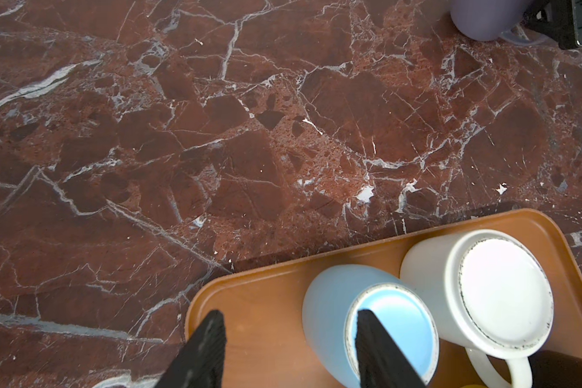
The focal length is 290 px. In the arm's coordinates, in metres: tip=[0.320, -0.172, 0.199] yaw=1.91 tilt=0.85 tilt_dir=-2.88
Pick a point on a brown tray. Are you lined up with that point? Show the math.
Brown tray: at (279, 385)
Where the gripper would land if lowered straight down: (270, 301)
Error right in the picture ≈ 0.008 m
Error up in the picture ≈ -0.061 m
Picture right, in the arm's axes = (cos(yaw), sin(yaw)) = (cos(1.91), sin(1.91)) = (-0.333, 0.943)
Picture up, in the arm's axes = (-sin(yaw), cos(yaw)) = (-0.943, -0.333)
Move = error right * picture right + error up * picture up = 0.008 * (-0.333, 0.943) + (-0.061) * (-0.943, -0.333) = (0.055, 0.028) m
Target = tip + move = (0.320, -0.172) + (0.055, 0.028) = (0.375, -0.144) m
Distance to move = sqrt(0.055^2 + 0.028^2) = 0.062 m
Lined up (within 0.02 m)? 0.062 >= 0.02, so no
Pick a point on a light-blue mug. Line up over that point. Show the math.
Light-blue mug: at (349, 289)
Where the gripper would land if lowered straight down: (270, 301)
Error right in the picture ≈ 0.048 m
Error up in the picture ≈ 0.010 m
Picture right, in the arm's axes = (cos(yaw), sin(yaw)) = (cos(1.91), sin(1.91)) = (-0.333, 0.943)
Picture up, in the arm's axes = (-sin(yaw), cos(yaw)) = (-0.943, -0.333)
Move = error right * picture right + error up * picture up = 0.048 * (-0.333, 0.943) + 0.010 * (-0.943, -0.333) = (-0.025, 0.042) m
Target = tip + move = (0.320, -0.172) + (-0.025, 0.042) = (0.295, -0.130) m
Distance to move = sqrt((-0.025)^2 + 0.042^2) = 0.049 m
Already lined up (within 0.02 m)? 0.049 >= 0.02, so no
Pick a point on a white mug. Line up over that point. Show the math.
White mug: at (479, 279)
Where the gripper would land if lowered straight down: (270, 301)
Error right in the picture ≈ 0.147 m
Error up in the picture ≈ 0.015 m
Picture right, in the arm's axes = (cos(yaw), sin(yaw)) = (cos(1.91), sin(1.91)) = (-0.333, 0.943)
Picture up, in the arm's axes = (-sin(yaw), cos(yaw)) = (-0.943, -0.333)
Move = error right * picture right + error up * picture up = 0.147 * (-0.333, 0.943) + 0.015 * (-0.943, -0.333) = (-0.063, 0.134) m
Target = tip + move = (0.320, -0.172) + (-0.063, 0.134) = (0.257, -0.038) m
Distance to move = sqrt((-0.063)^2 + 0.134^2) = 0.148 m
Already lined up (within 0.02 m)? 0.148 >= 0.02, so no
